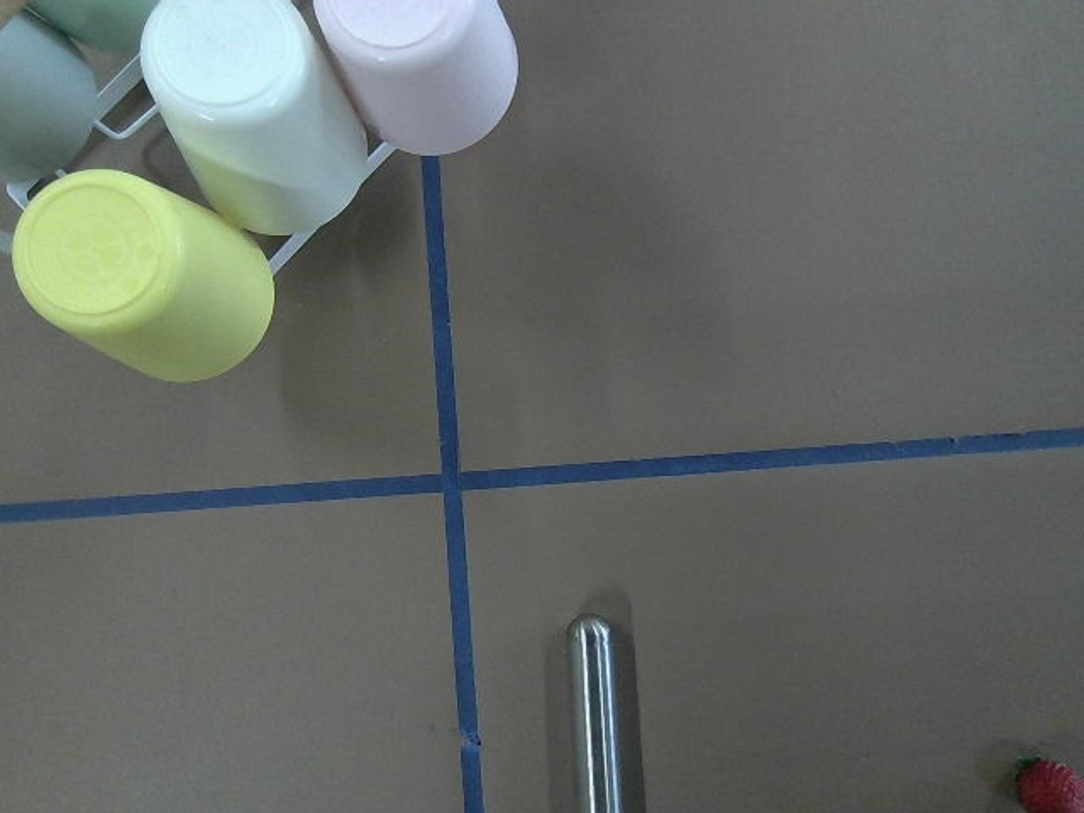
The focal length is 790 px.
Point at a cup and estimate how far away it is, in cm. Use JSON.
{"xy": [129, 266], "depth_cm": 26.2}
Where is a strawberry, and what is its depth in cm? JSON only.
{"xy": [1047, 786], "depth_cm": 38.8}
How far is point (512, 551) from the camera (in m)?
0.413
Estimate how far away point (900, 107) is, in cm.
42.0
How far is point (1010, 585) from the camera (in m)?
0.412
